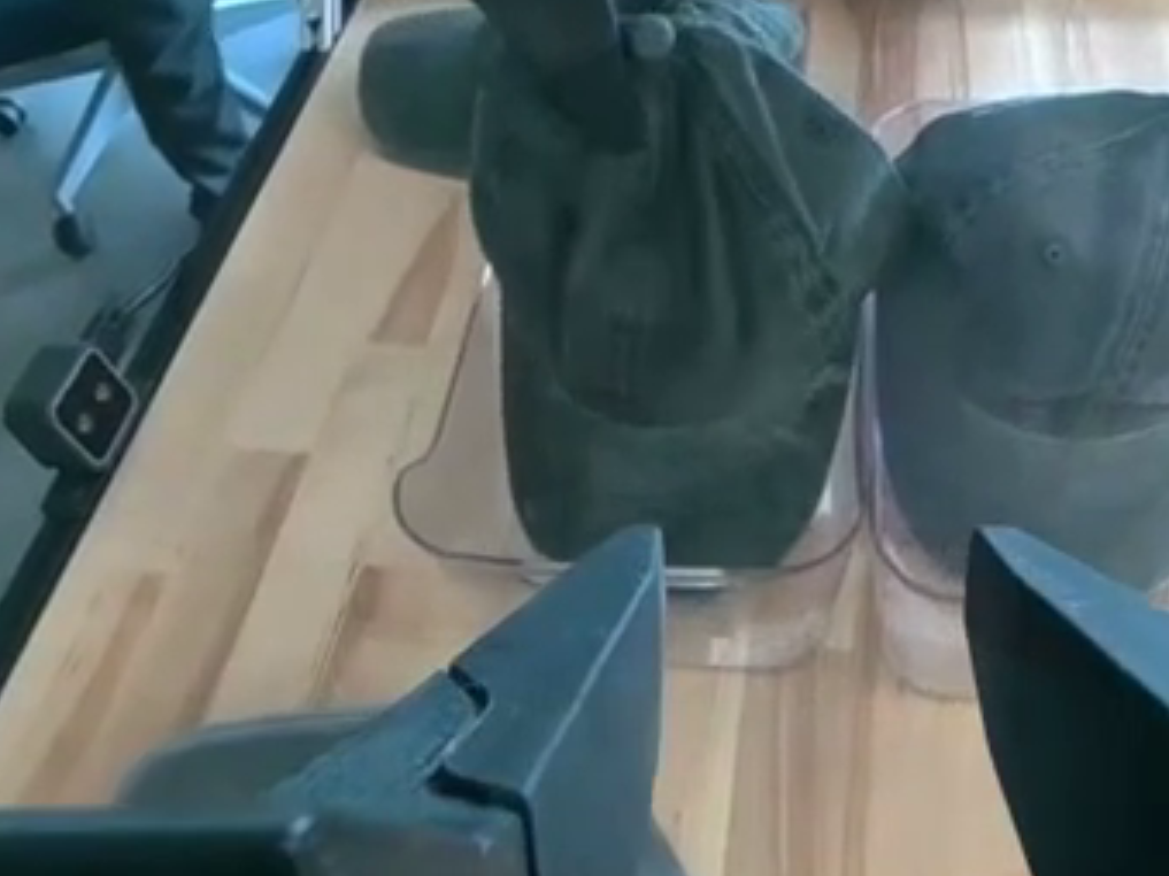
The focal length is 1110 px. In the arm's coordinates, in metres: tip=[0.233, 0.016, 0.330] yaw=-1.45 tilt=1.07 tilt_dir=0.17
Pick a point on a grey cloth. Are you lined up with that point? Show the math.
Grey cloth: pixel (229, 767)
Where the gripper would land if lowered straight down: below the image
Error right in the image ~ -0.214 m
Error up in the image ~ 0.094 m
Image right, in the arm's axes = (cos(yaw), sin(yaw)) = (cos(-1.45), sin(-1.45)) = (0.121, -0.993)
Image up, in the arm's axes = (-sin(yaw), cos(yaw)) = (0.993, 0.121)
Move = error right * image right + error up * image up = -0.214 * (0.121, -0.993) + 0.094 * (0.993, 0.121) = (0.067, 0.224) m
New position = tip + move = (0.233, 0.016) + (0.067, 0.224) = (0.300, 0.240) m
Length of the move = sqrt(0.067**2 + 0.224**2) = 0.234 m
Lined up (within 0.02 m)? 0.234 >= 0.02, so no
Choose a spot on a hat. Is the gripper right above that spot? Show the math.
Hat: pixel (1146, 219)
Where the gripper would land if lowered straight down: below the image
Error right in the image ~ 0.121 m
Error up in the image ~ 0.233 m
Image right, in the arm's axes = (cos(yaw), sin(yaw)) = (cos(-1.45), sin(-1.45)) = (0.121, -0.993)
Image up, in the arm's axes = (-sin(yaw), cos(yaw)) = (0.993, 0.121)
Move = error right * image right + error up * image up = 0.121 * (0.121, -0.993) + 0.233 * (0.993, 0.121) = (0.246, -0.092) m
New position = tip + move = (0.233, 0.016) + (0.246, -0.092) = (0.479, -0.076) m
Length of the move = sqrt(0.246**2 + (-0.092)**2) = 0.263 m
Lined up (within 0.02 m)? 0.263 >= 0.02, so no
